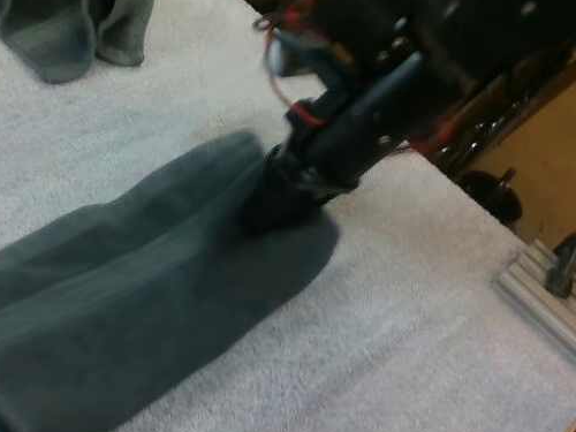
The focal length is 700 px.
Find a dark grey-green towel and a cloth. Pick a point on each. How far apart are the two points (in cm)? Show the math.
Dark grey-green towel: at (70, 326), depth: about 44.8 cm
Cloth: at (73, 6), depth: about 60.5 cm
Offset in the image plane: about 25.7 cm
Depth offset = 60.5 - 44.8 = 15.7 cm
Distance = sqrt(offset in the image plane^2 + depth offset^2) = sqrt(25.7^2 + 15.7^2) = 30.1 cm
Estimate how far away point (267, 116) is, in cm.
65.4
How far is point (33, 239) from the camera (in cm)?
48.2
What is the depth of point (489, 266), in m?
0.628
